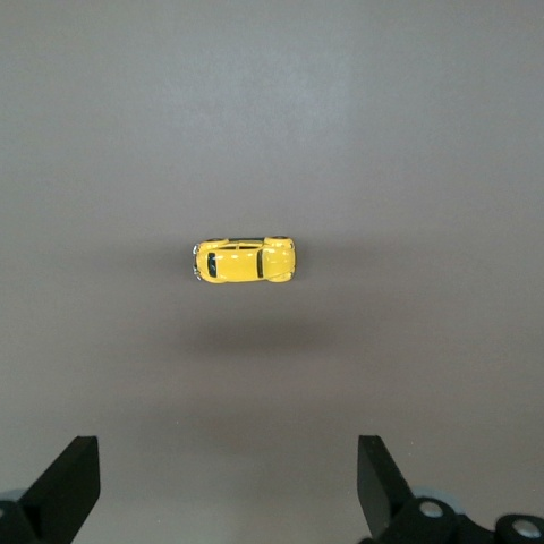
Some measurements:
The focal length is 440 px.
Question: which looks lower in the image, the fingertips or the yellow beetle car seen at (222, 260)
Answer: the fingertips

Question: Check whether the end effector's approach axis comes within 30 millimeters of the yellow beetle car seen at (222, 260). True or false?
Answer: false

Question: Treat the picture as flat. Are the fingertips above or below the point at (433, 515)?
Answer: above

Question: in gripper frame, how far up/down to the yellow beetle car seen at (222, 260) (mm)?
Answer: 54 up

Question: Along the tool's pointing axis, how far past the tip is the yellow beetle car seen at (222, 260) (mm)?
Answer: 295

